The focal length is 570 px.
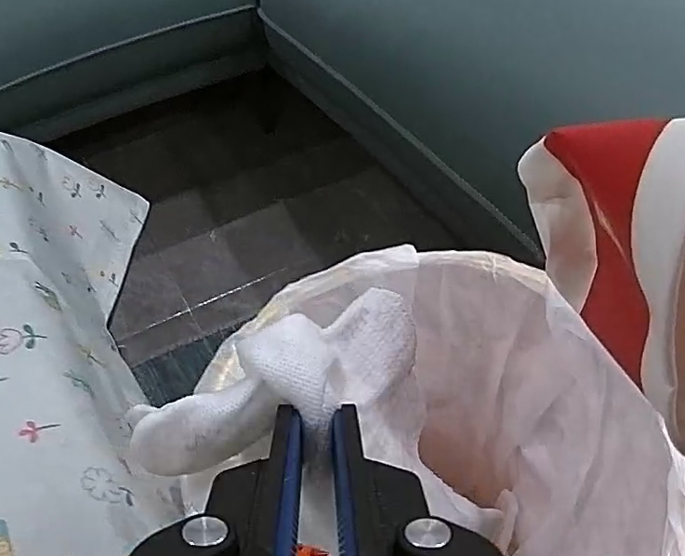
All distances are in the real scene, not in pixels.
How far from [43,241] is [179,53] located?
1.994ft

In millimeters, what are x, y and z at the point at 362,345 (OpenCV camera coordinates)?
(5, 17, 146)

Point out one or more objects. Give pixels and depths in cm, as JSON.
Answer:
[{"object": "white cloth", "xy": [314, 362], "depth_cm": 12.1}]

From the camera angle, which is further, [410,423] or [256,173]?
[256,173]

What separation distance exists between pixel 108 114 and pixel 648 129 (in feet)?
2.950

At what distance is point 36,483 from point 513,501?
0.330m

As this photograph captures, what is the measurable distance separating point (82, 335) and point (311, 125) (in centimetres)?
90.9

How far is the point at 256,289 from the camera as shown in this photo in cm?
82.8

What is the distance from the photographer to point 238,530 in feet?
0.253

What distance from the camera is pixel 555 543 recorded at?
1.115 feet

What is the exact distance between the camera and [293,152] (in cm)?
105.5

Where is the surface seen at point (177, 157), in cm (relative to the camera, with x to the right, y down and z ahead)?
(-31.4, -23.0, 104.3)

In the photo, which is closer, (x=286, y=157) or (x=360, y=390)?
(x=360, y=390)

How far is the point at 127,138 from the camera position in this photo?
107.9cm

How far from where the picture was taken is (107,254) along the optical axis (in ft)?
1.473

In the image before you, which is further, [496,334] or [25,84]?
[25,84]

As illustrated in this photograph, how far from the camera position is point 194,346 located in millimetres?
758

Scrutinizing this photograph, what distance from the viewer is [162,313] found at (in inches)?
31.34
